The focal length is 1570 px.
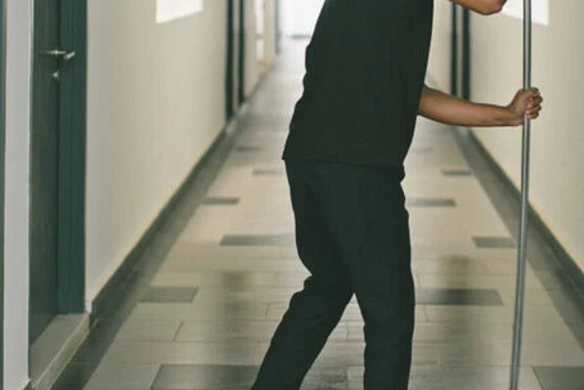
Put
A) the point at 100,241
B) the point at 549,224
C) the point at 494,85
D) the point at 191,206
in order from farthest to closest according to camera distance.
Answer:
1. the point at 494,85
2. the point at 191,206
3. the point at 549,224
4. the point at 100,241

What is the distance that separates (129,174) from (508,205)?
101 inches

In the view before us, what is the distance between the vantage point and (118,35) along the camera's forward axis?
6224 millimetres

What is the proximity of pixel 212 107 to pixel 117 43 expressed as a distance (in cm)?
477

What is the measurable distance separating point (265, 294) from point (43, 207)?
122 cm

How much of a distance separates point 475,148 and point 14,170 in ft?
23.7

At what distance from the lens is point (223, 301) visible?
589 centimetres

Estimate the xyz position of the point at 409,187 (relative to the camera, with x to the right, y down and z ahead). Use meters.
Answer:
(0.69, -0.05, 9.19)

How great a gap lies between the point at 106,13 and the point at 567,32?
2.01 m

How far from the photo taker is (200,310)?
573 centimetres

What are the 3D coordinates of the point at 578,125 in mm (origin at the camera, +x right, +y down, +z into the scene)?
(1162, -282, 6335)

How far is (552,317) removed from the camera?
5577 millimetres

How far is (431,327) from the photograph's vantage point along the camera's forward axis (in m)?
5.42

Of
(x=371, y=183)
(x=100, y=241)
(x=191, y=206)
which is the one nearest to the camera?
(x=371, y=183)

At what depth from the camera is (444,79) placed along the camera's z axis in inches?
601

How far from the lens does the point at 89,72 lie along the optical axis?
5.44 metres

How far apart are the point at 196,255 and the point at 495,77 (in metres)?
3.48

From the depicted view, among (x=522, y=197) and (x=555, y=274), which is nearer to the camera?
(x=522, y=197)

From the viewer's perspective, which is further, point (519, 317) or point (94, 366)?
point (94, 366)

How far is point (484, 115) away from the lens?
151 inches

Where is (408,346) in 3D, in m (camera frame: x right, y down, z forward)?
(0.27, 0.36, 3.71)

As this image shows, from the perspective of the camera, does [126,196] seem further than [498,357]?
Yes

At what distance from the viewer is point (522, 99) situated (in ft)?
12.4
